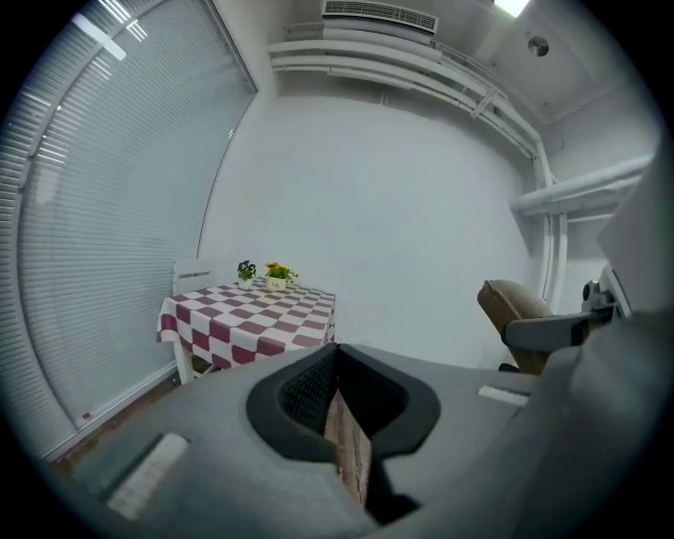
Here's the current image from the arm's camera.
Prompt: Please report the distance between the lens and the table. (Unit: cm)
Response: around 47.3 centimeters

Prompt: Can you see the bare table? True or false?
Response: false

